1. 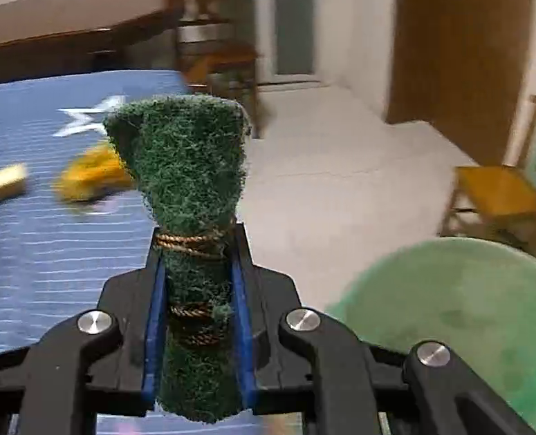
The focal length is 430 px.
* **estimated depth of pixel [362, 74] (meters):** 2.335
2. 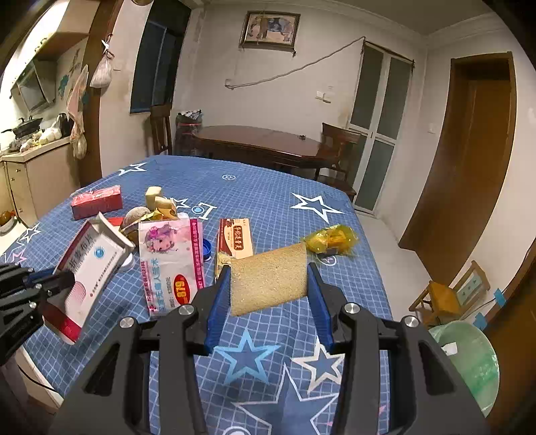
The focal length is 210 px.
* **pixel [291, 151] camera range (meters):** 1.127
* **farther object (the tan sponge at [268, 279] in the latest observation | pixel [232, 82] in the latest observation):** pixel [232, 82] in the latest observation
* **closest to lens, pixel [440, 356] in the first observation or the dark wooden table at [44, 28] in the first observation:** pixel [440, 356] in the first observation
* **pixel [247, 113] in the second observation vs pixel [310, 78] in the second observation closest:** pixel [310, 78] in the second observation
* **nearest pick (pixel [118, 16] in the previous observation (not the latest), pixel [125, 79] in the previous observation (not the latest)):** pixel [125, 79] in the previous observation (not the latest)
